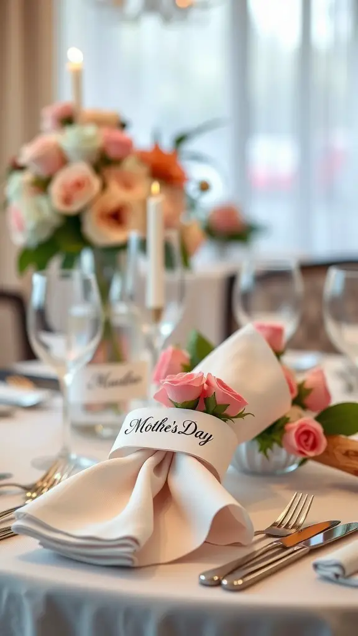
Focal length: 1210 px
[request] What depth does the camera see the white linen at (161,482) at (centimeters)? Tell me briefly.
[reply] 101.5 cm.
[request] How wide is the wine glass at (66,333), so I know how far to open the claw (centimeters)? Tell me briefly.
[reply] I'd estimate 7.2 cm.
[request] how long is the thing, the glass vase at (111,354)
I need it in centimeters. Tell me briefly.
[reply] My estimate is 21.1 cm.
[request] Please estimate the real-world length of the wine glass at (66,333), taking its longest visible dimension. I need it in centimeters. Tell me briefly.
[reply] 19.9 cm, roughly.
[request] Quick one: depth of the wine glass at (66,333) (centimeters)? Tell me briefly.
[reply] 123.5 cm.
